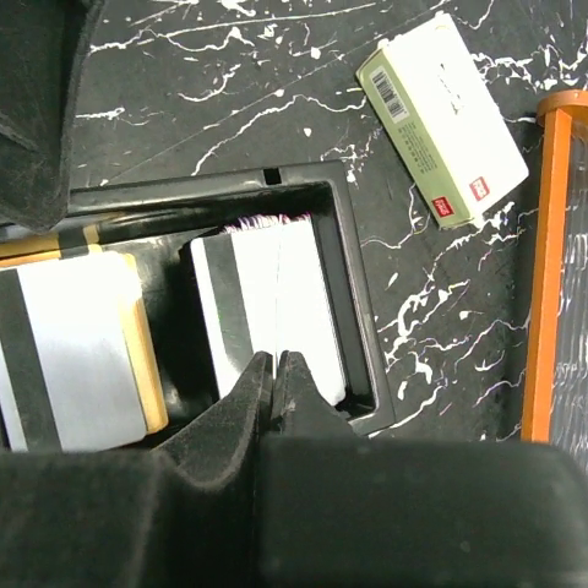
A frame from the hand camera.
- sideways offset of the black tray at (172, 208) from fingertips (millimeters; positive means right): -43
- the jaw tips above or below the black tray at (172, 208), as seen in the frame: below
